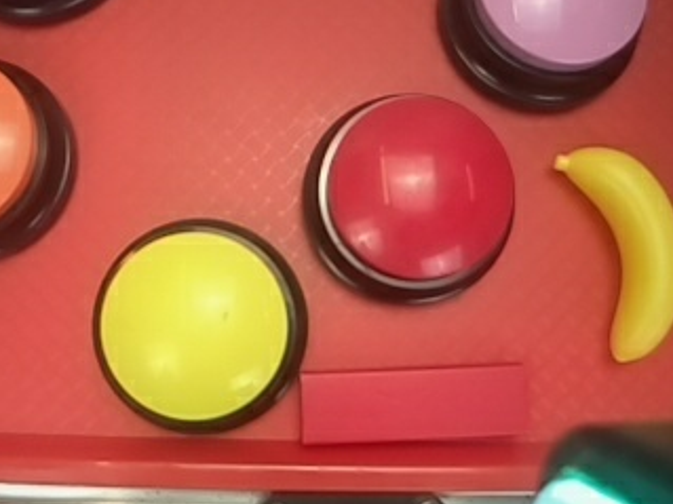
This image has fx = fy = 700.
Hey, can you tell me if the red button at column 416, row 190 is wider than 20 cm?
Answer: no
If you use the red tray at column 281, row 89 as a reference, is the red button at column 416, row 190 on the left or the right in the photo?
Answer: right
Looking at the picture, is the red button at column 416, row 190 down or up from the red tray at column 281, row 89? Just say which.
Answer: down
